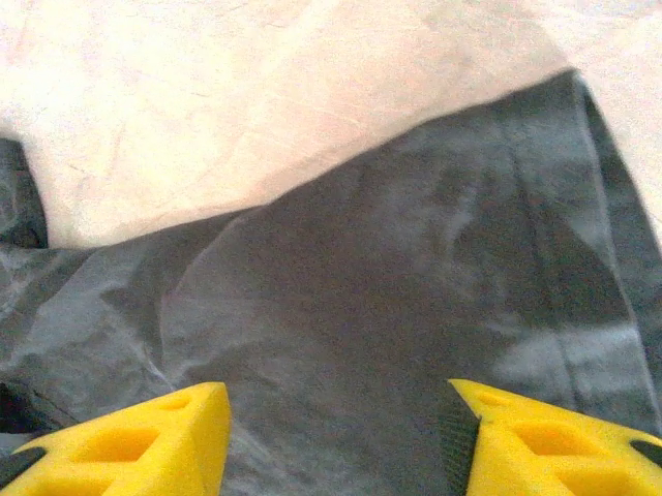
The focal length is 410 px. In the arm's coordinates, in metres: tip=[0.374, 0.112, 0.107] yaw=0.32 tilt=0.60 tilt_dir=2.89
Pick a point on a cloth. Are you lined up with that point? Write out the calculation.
Cloth: at (479, 248)
Going straight down, the gripper lands at: (441, 301)
Offset right in the picture ≈ 0.015 m
Offset up in the picture ≈ 0.024 m
Picture right, in the arm's axes = (cos(yaw), sin(yaw)) = (cos(0.32), sin(0.32)) = (0.949, 0.315)
Picture up, in the arm's axes = (-sin(yaw), cos(yaw)) = (-0.315, 0.949)
Move = offset right · picture right + offset up · picture up = 0.015 · (0.949, 0.315) + 0.024 · (-0.315, 0.949) = (0.007, 0.028) m
New position = tip + move = (0.374, 0.112) + (0.007, 0.028) = (0.381, 0.140) m
Length of the move = √(0.007² + 0.028²) = 0.029 m
Lined up (within 0.02 m)? 0.029 ≥ 0.02, so no
